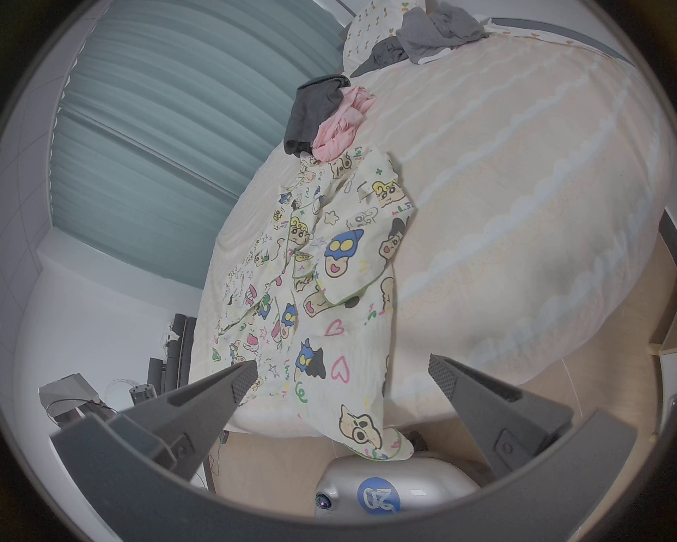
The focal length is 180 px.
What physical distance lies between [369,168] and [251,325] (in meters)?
0.33

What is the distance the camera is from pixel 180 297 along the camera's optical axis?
76.59 inches

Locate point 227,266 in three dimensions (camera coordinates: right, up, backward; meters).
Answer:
(-0.462, 0.016, -0.691)

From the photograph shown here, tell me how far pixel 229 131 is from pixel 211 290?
125.5cm

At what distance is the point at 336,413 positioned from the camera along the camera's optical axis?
0.14 meters

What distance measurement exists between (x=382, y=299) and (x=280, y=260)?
23.9 cm

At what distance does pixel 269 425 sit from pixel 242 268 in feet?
1.30

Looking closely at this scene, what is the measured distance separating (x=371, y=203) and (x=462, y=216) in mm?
104

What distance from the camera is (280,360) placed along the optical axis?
0.797 ft

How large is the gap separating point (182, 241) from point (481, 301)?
7.942 ft

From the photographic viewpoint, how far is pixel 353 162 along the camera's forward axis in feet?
0.91

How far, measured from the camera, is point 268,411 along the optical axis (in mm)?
234

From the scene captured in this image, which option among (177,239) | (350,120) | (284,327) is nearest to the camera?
(284,327)

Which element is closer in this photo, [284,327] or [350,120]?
[284,327]

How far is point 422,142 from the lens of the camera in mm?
198

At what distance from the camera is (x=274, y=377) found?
24.2 cm

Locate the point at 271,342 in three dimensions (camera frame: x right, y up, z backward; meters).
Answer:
(-0.101, -0.109, -0.259)

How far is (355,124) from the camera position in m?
0.32

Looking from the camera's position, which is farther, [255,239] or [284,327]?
[255,239]

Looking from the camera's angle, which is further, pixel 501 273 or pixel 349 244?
pixel 349 244

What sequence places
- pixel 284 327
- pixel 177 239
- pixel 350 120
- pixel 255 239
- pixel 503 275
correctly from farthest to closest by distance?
pixel 177 239
pixel 255 239
pixel 350 120
pixel 284 327
pixel 503 275

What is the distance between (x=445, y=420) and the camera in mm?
103

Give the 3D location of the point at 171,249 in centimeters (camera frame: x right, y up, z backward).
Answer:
(-193.7, 24.6, -164.6)
